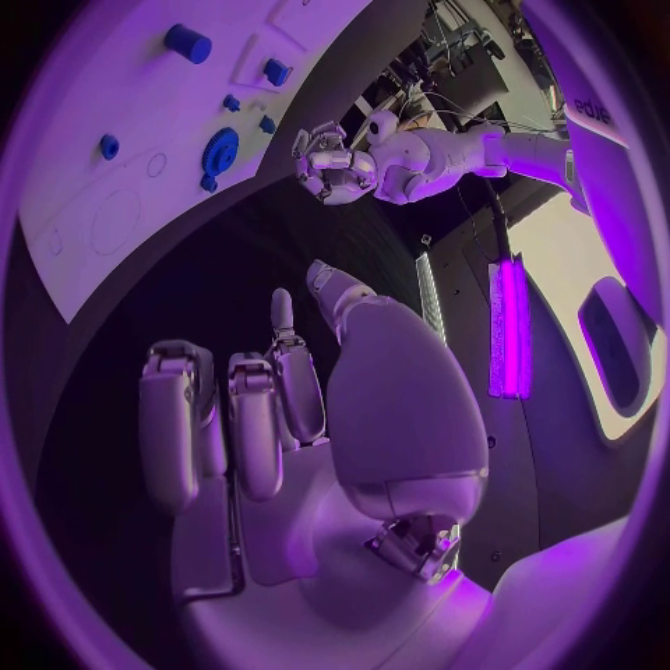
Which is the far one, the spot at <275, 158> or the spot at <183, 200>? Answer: That would be the spot at <275, 158>.
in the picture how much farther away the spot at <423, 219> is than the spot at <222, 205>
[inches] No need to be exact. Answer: The spot at <423, 219> is 87 in farther back.
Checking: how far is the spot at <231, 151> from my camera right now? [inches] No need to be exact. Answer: 8 in or so.
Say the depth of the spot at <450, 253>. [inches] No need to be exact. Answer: Approximately 88 in.
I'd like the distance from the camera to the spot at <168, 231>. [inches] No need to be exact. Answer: I'd say 8 in.
